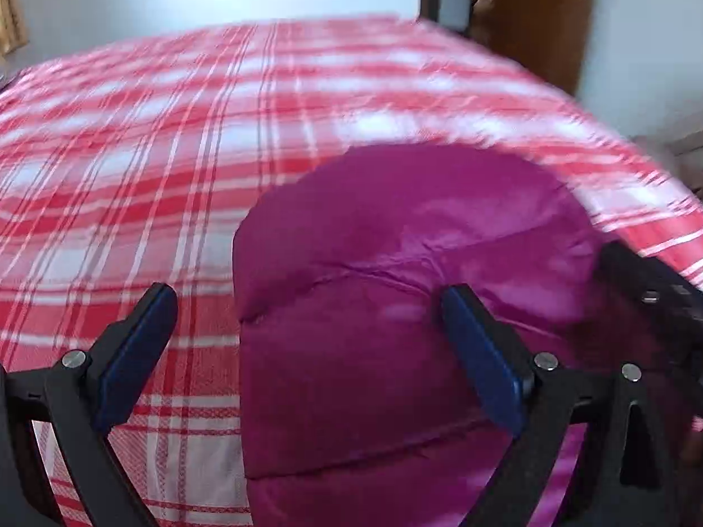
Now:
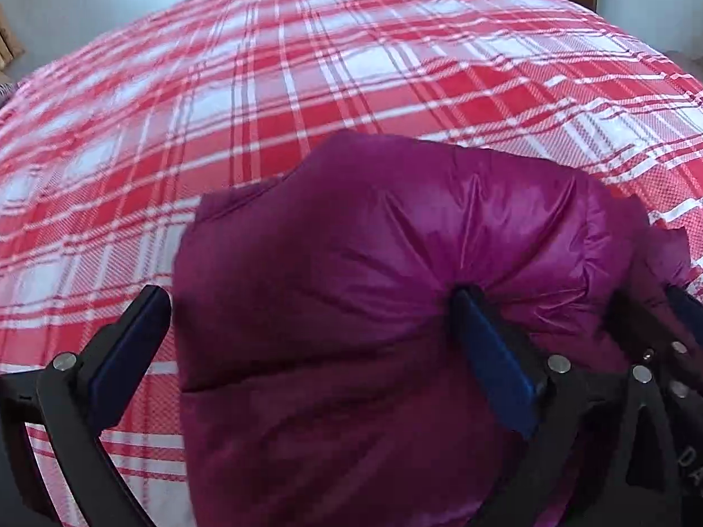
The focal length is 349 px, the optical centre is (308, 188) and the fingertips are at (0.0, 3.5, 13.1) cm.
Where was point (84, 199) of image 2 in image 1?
[110, 196]
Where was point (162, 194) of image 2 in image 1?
[197, 204]
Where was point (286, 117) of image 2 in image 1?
[306, 161]
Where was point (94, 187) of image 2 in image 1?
[122, 187]
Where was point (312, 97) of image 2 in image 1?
[327, 147]
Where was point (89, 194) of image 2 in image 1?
[117, 193]
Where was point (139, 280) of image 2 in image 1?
[179, 272]
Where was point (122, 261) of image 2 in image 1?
[158, 255]
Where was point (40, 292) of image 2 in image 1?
[64, 272]
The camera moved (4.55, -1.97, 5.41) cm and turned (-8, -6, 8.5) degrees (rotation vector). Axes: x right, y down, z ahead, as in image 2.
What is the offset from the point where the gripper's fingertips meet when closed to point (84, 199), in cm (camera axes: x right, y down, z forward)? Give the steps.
In image 1: (110, 196)
Lens distortion: too large to triangulate
Estimated depth ≈ 27.6 cm
Right of the camera ≈ -20.9 cm
Down from the camera ≈ 1.0 cm
Offset = (right, down, depth) - fingertips = (-20.9, 1.0, 27.6) - (0.0, 3.5, 13.1) = (-20.9, -2.5, 14.5) cm
Would closing now pinch that exact spot? no
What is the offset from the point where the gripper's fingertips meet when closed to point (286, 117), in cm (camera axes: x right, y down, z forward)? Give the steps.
In image 1: (306, 161)
Lens distortion: small
Without the rotation = (306, 161) rotated by (8, 6, -8.5) degrees = (335, 109)
Parallax in x = 335 - 286 = 49 px
Pixels from centre = 335 - 308 = 27 px
Depth = (focal length × move right - pixels from centre × move ahead) / parallax = (349 × 4.55 - 27 × 5.41) / 49 = (1587.95 - 146.07) / 49 = 1441.88 / 49 = 29.4 cm
Right of the camera = (x - centre x) × depth / focal length = (286 - 308) × 29.4 / 349 = -1.9 cm
Down from the camera = (y - centre y) × depth / focal length = (117 - 188) × 29.4 / 349 = -6.0 cm
Offset = (right, down, depth) - fingertips = (-1.9, -6.0, 29.4) - (0.0, 3.5, 13.1) = (-1.9, -9.5, 16.3) cm
Would closing now pinch that exact spot? no
